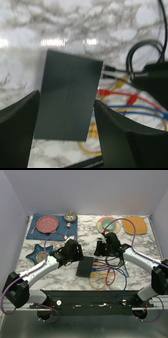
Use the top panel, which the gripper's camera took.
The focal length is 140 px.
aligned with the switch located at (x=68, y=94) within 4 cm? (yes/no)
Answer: No
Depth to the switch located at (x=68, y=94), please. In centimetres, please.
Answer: Roughly 24.1 cm
